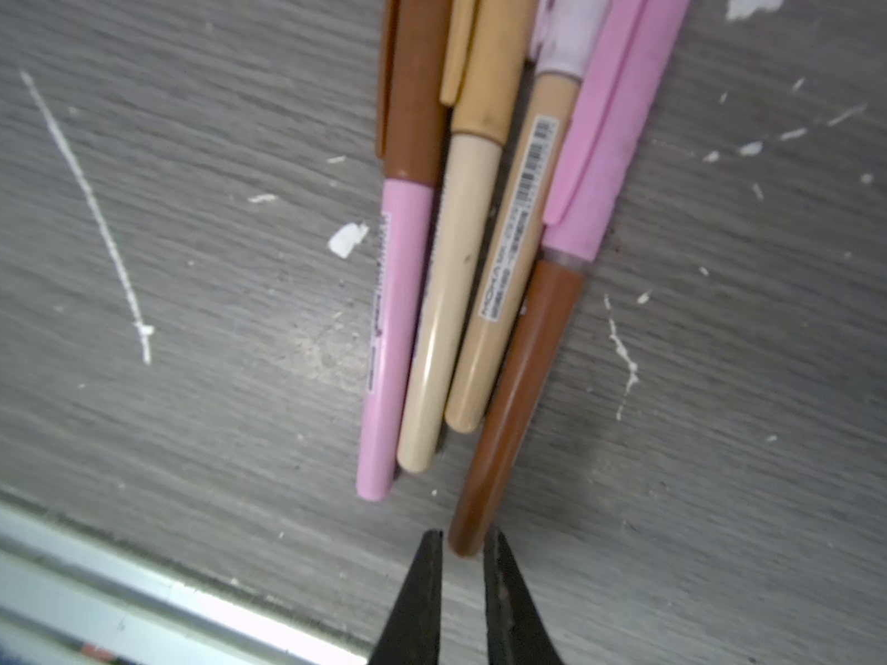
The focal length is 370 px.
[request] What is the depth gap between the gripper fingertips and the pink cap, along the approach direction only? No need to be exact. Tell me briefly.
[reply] Roughly 3 cm ahead of the tips.
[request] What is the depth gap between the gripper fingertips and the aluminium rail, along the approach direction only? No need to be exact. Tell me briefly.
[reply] Roughly 2 cm ahead of the tips.
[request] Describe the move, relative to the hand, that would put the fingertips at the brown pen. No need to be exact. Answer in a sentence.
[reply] It's 1 cm right, 3 cm up and 1 cm forward.
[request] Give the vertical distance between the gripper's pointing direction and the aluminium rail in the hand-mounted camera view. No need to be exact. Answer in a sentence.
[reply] You need 5 cm down.
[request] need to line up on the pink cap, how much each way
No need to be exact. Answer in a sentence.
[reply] Move 3 cm right and 9 cm up.
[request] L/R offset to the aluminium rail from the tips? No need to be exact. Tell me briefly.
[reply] Probably 12 cm left.
